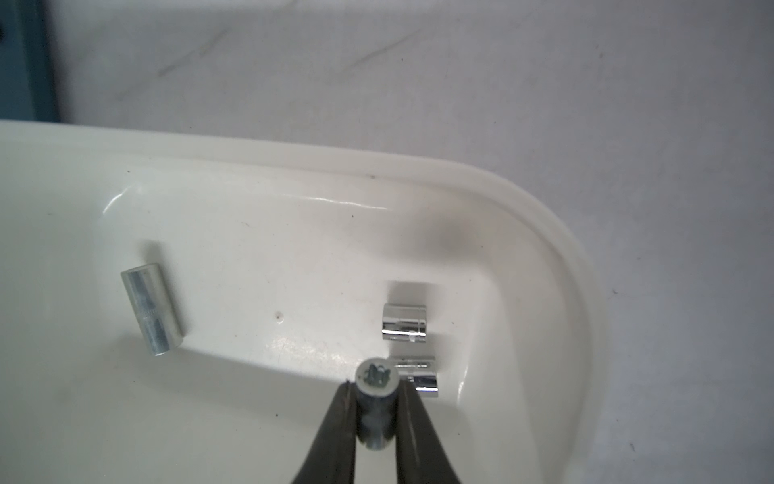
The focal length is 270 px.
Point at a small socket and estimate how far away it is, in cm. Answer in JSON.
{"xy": [375, 402], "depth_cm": 7.9}
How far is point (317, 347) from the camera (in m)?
0.152
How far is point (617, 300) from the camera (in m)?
0.125
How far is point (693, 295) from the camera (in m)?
0.120
